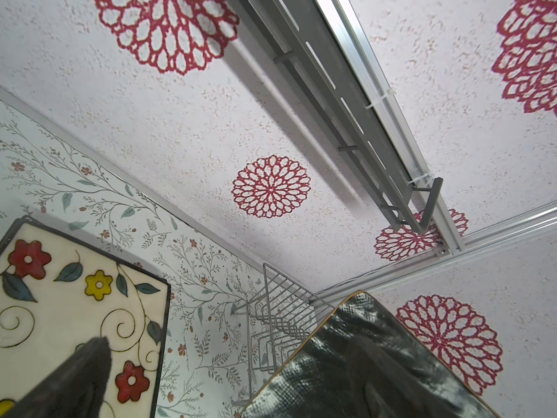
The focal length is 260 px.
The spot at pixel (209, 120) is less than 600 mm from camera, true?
yes
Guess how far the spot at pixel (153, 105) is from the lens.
401 mm
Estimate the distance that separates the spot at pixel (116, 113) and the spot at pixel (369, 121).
419 mm
